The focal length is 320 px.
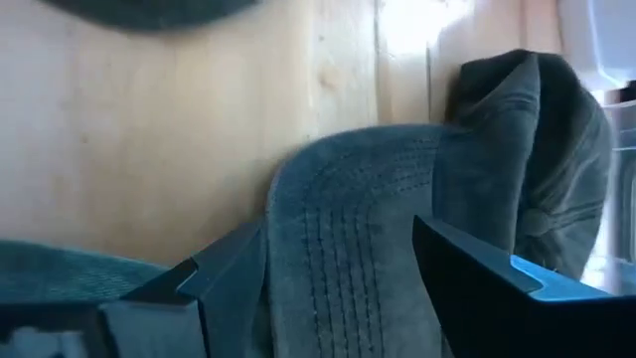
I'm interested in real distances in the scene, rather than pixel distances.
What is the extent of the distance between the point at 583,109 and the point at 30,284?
26.5 centimetres

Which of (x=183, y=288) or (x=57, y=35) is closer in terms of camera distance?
(x=183, y=288)

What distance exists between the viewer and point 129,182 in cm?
10.9

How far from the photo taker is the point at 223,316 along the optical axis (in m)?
0.07

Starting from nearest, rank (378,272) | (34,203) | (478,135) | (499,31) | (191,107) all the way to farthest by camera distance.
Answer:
(34,203) → (191,107) → (378,272) → (478,135) → (499,31)

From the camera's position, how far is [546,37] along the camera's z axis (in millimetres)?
289

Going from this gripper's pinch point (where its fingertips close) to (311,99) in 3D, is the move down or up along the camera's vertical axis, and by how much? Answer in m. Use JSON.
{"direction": "up", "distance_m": 0.056}

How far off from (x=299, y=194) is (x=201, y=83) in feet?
0.19

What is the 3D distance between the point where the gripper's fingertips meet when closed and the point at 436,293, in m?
0.03

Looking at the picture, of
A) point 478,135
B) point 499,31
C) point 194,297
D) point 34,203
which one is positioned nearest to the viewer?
point 194,297

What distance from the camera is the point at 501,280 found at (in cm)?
6.5

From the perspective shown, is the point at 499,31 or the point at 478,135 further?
the point at 499,31

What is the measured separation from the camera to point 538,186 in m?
0.19

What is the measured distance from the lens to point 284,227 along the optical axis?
4.97 inches

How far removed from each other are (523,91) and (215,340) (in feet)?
0.59

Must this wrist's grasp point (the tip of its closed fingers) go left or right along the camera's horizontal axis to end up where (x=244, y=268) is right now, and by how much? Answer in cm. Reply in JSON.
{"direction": "left", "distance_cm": 2.8}

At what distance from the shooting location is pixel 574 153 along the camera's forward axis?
0.19m

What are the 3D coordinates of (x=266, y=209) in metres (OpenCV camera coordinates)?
(-0.020, 0.012, 0.126)

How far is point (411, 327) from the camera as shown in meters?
0.15

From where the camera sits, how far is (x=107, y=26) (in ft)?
0.35

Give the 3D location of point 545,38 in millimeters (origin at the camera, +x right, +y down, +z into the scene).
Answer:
(206, -128, 288)

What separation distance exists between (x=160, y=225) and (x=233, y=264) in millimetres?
58

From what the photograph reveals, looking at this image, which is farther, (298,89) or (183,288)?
(298,89)

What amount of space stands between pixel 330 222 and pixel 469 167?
0.08 m

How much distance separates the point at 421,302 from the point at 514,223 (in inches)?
2.41

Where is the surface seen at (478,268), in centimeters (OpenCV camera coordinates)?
(3.7, 2.0, 7.2)

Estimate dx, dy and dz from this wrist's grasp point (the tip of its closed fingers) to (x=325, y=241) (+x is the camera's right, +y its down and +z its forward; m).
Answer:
(-0.007, 0.007, 0.024)
